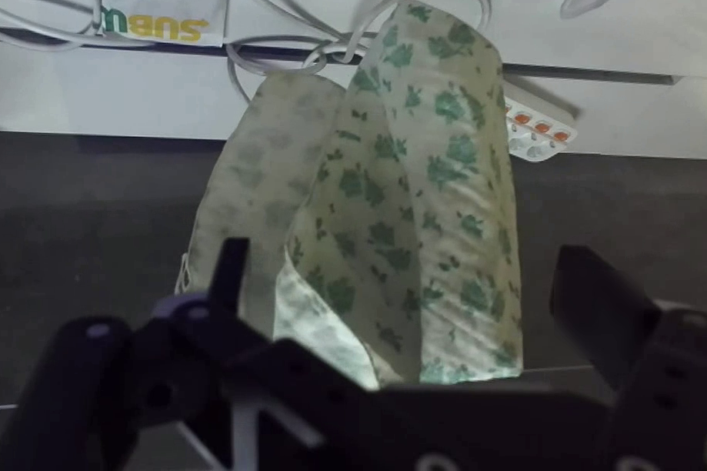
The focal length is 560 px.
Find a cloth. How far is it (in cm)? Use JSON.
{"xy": [362, 187], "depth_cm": 29.7}
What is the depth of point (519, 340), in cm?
26.0
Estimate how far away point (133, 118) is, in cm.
69.6
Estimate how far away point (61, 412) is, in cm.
8.6
